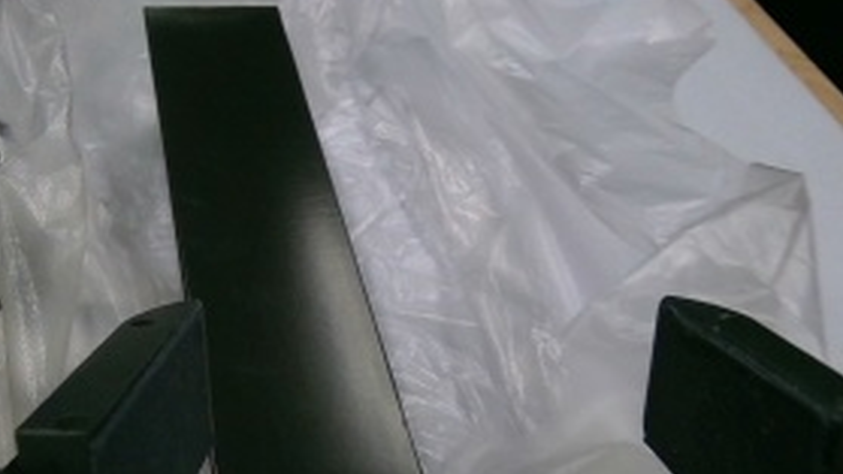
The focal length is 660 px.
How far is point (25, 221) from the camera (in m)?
0.200
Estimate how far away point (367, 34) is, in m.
0.306
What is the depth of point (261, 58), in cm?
22.4
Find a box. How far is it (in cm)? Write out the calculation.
Pixel: (279, 258)
Opposite edges: (184, 273), (351, 247)
Size in the image = sqrt((351 - 184)^2 + (273 - 247)^2) = 169 px
Actual size ≈ 4.6 cm
Depth = focal length * actual size / size in the image = 660 * 4.6 / 169 = 18.0 cm
